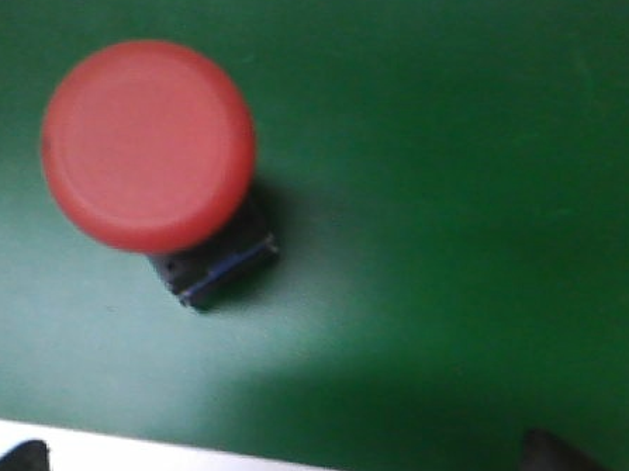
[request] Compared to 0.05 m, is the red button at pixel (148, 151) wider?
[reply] no
